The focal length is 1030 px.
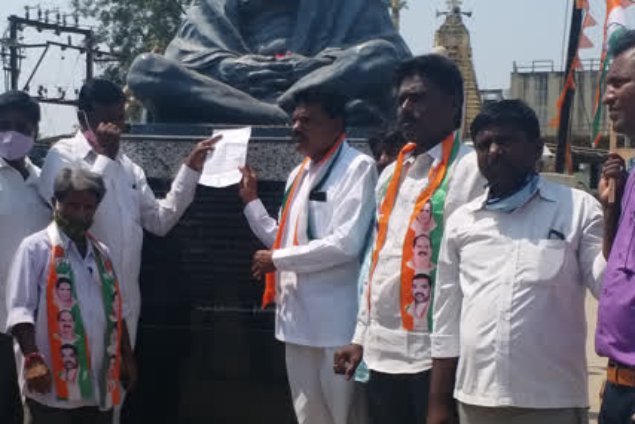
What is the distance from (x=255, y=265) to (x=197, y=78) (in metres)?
1.46

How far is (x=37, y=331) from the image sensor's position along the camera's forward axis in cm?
387

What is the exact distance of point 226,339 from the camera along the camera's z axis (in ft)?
15.3

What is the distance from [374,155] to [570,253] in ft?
6.09

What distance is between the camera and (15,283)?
12.7 feet

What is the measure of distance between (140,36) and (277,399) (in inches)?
953

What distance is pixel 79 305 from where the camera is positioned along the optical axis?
3.91 metres

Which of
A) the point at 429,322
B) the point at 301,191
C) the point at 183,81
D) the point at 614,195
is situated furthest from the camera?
the point at 183,81

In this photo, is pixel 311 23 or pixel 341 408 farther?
pixel 311 23

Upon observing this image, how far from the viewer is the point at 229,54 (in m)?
5.50

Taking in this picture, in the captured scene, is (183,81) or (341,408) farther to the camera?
(183,81)

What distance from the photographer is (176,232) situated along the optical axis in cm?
473

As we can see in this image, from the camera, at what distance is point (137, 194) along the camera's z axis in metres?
4.59

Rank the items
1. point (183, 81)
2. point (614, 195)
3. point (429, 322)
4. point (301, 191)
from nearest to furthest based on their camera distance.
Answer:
point (614, 195), point (429, 322), point (301, 191), point (183, 81)

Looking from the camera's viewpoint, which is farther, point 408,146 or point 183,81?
point 183,81

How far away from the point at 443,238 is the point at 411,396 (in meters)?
0.64

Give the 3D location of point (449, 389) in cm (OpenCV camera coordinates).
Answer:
(42, 57, 331)

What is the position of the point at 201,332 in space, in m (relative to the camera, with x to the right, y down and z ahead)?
(-0.53, 0.55, 4.68)

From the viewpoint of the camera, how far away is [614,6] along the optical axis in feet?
33.8

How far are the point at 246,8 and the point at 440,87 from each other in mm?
2435

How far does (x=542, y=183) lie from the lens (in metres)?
3.18

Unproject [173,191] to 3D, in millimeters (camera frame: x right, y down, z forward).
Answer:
(-645, -93, 4564)

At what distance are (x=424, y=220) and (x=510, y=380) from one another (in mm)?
814
